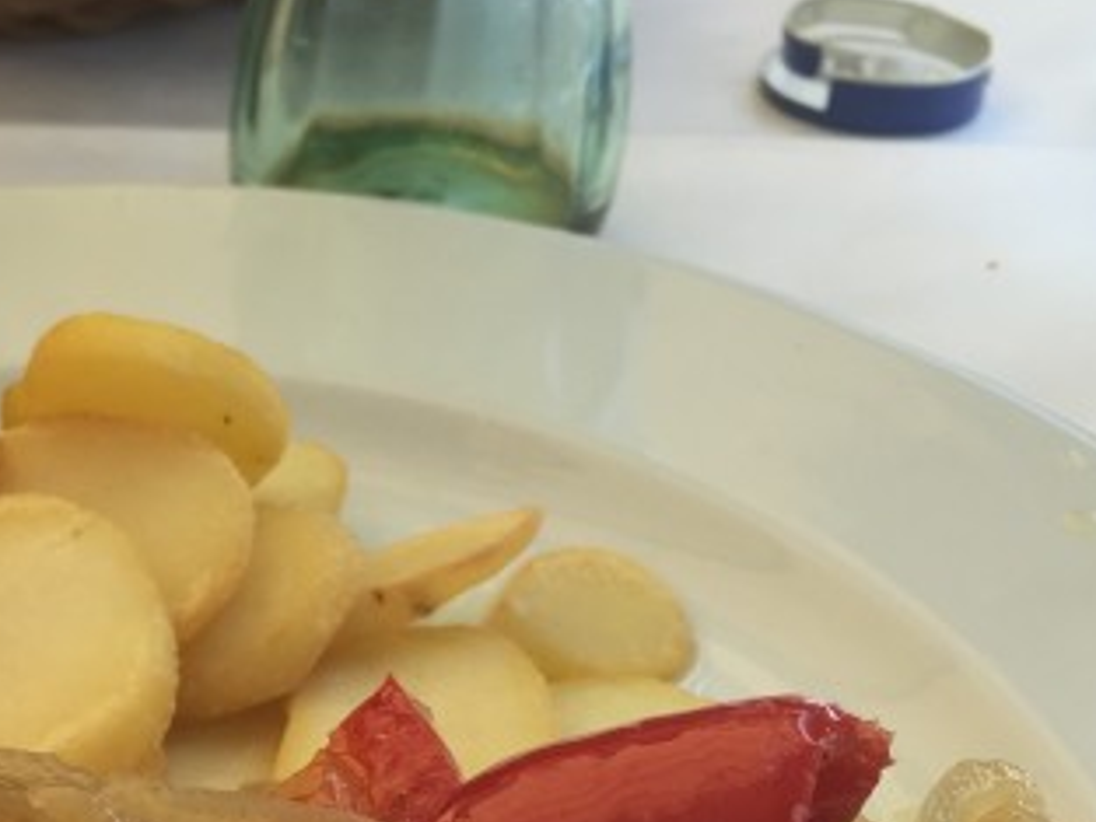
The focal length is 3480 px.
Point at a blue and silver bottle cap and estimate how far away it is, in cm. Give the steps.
Position in the image: (880, 64)
Edges: (768, 57), (989, 75)
Span in pixels = sqrt((989 - 768)**2 + (75 - 57)**2) = 222 px
True span ~ 3.6 cm
Distance = focal length * true span / span in pixels = 3480 * 3.6 / 222 = 56.4 cm
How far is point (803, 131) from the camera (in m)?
0.551
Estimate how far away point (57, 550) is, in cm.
38.7
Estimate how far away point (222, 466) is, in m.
0.406
